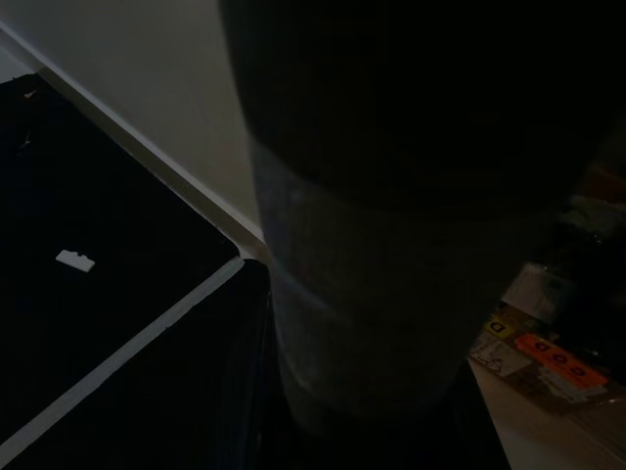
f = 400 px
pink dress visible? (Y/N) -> N
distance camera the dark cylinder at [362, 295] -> 5cm
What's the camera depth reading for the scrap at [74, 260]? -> 80cm
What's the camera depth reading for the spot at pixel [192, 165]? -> 80cm
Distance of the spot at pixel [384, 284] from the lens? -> 5cm
